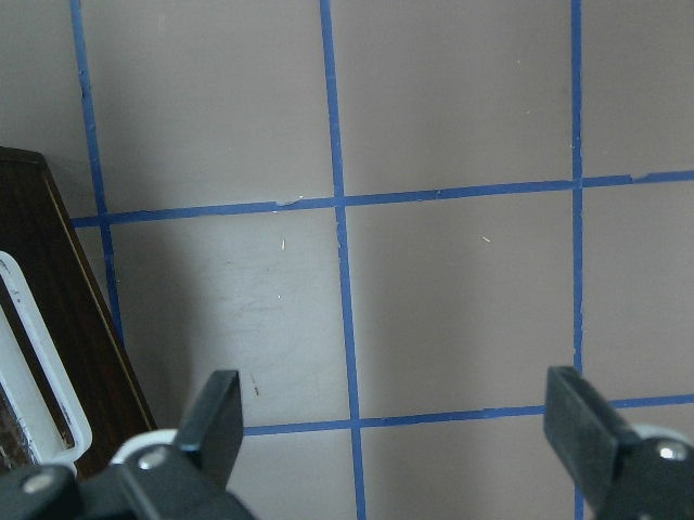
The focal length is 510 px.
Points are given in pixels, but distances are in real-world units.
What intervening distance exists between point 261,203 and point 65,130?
0.200 metres

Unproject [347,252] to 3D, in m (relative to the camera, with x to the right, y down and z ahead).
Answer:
(-0.008, -0.005, 0.508)

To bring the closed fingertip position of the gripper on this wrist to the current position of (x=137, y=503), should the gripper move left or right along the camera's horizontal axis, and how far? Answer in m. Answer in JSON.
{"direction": "left", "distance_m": 0.050}

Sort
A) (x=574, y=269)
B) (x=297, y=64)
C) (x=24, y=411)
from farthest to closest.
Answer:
(x=574, y=269) > (x=297, y=64) > (x=24, y=411)

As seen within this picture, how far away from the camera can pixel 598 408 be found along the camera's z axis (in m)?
0.119

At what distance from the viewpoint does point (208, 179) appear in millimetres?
497

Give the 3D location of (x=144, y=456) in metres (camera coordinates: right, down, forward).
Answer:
(-0.041, 0.039, 0.099)

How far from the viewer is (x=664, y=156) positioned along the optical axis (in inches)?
19.54

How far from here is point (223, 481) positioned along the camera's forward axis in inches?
4.86

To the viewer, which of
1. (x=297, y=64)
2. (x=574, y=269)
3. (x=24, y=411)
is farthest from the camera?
(x=574, y=269)

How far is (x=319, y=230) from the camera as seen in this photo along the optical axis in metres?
0.505

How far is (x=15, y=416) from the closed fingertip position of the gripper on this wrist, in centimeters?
31.8

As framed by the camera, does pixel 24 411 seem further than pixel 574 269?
No

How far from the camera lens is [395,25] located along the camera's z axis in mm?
477

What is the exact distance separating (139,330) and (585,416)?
484 mm

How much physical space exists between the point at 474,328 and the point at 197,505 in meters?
0.464

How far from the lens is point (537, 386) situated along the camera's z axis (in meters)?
0.530

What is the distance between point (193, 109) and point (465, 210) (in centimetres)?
28.1

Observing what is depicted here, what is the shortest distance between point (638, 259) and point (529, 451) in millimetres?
230

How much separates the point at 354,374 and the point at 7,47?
46.1 centimetres

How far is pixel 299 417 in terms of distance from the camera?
533mm

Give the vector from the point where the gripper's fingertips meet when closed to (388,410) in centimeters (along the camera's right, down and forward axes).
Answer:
(2.3, 12.1, 37.3)

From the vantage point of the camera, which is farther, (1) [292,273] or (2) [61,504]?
(1) [292,273]

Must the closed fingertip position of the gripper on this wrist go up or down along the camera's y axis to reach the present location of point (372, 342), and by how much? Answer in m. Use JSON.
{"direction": "down", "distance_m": 0.049}

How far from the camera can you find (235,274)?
51.0cm

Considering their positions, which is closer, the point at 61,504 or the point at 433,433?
the point at 61,504

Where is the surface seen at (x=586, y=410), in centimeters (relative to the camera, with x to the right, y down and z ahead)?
(5.4, 3.6, 11.9)
